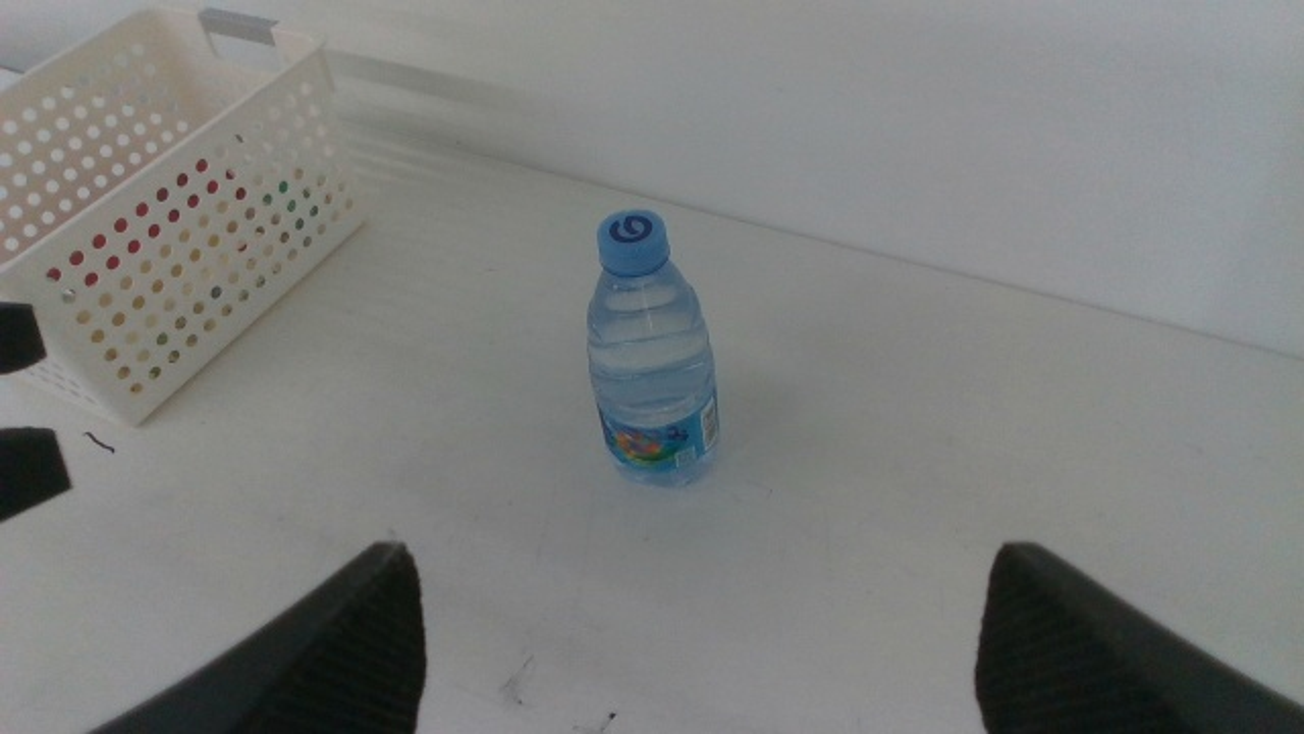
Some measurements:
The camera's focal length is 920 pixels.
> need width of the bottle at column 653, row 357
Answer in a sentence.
To grasp the bottle at column 653, row 357, the gripper must open about 6 cm.
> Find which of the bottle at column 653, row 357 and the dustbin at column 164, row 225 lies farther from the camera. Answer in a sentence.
Between the dustbin at column 164, row 225 and the bottle at column 653, row 357, the one that lies farther from the camera is the dustbin.
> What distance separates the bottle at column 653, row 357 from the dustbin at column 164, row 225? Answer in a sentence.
The bottle at column 653, row 357 and the dustbin at column 164, row 225 are 31 cm apart.
